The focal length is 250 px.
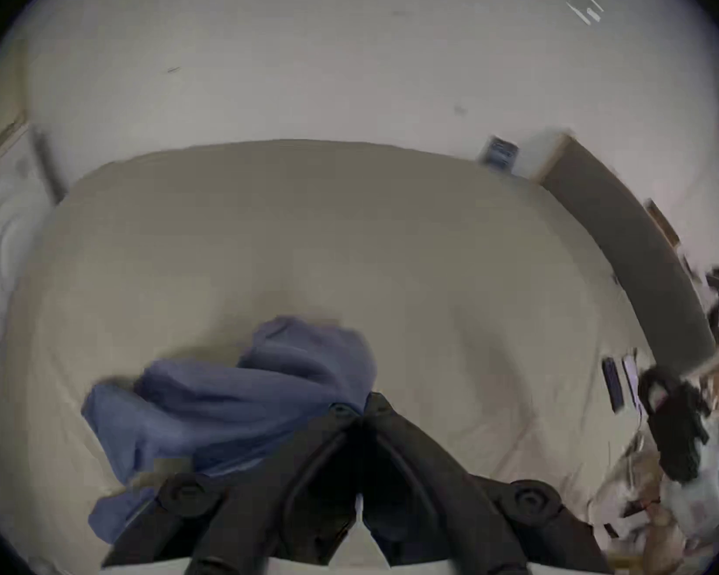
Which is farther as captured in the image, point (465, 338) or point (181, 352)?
point (465, 338)

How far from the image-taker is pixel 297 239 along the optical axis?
16.89 inches

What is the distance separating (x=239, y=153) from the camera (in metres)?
0.578

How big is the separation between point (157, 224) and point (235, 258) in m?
0.221

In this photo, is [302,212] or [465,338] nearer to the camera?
[465,338]

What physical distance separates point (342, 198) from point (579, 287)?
71.6 cm

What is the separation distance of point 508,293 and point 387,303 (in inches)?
11.08

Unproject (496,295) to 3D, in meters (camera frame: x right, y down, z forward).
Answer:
(0.276, 0.015, 0.453)

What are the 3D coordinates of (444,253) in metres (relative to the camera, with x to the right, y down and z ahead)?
(0.175, -0.069, 0.486)

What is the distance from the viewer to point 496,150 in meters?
0.907

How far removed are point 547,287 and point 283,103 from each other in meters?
0.922

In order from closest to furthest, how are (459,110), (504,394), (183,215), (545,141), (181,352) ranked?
(181,352) < (504,394) < (183,215) < (459,110) < (545,141)

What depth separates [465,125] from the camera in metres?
0.793

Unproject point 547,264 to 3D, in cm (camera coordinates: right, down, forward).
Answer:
(52.8, -6.6, 56.4)

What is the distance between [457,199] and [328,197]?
0.361 m

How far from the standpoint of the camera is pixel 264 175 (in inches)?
20.78

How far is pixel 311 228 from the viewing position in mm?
452

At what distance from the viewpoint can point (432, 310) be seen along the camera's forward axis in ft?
1.313

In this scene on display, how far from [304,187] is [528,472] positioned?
2.321 feet

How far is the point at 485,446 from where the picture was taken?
0.284m

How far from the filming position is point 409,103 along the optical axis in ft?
2.278

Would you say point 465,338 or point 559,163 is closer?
point 465,338

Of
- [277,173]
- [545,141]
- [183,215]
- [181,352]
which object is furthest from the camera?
[545,141]
